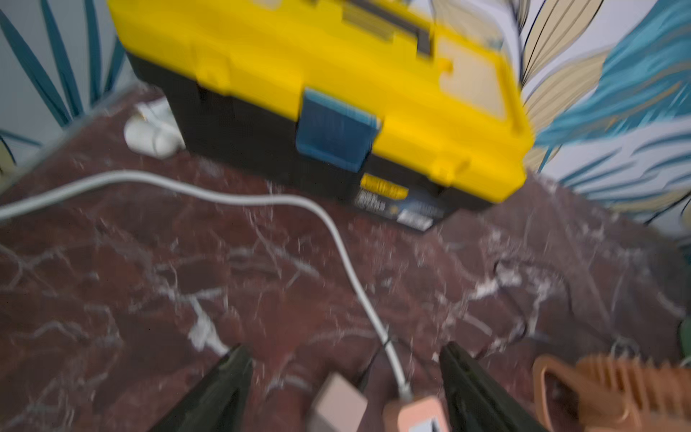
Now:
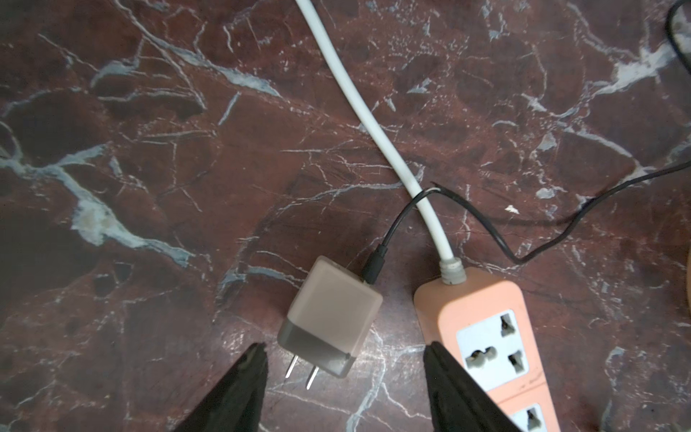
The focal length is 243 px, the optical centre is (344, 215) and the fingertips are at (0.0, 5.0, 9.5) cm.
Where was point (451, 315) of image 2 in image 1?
[404, 418]
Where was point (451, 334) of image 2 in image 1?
[405, 430]
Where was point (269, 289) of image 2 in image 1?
[296, 395]
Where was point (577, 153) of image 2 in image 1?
[465, 328]
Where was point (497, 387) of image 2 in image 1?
out of view
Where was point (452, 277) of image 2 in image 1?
[404, 395]
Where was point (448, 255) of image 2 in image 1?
[402, 380]
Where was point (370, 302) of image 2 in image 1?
[361, 405]
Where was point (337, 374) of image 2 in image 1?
out of view
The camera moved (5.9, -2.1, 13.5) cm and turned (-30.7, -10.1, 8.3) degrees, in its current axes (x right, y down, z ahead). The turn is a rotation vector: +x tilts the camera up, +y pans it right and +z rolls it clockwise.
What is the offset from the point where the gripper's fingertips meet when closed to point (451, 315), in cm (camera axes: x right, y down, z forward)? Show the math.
In image 1: (404, 418)
Lens distortion: small, but non-square pixels can throw off triangulation
Estimated depth ≈ 12.3 cm
Right of the camera ≈ 5.4 cm
Down from the camera ≈ 4.8 cm
From the fingertips = (right, down, depth) − fingertips = (5.4, 4.8, 12.3) − (0.0, 5.0, 9.5) = (5.4, -0.2, 2.8) cm
Between the fingers? no
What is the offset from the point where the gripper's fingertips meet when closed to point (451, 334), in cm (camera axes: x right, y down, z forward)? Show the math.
In image 1: (405, 430)
Lens distortion: small, but non-square pixels can throw off triangulation
Estimated depth ≈ 12.3 cm
Right of the camera ≈ 5.5 cm
Down from the camera ≈ 5.7 cm
From the fingertips = (right, down, depth) − fingertips = (5.5, 5.7, 12.3) − (0.0, 5.0, 9.5) = (5.5, 0.7, 2.8) cm
Between the fingers? no
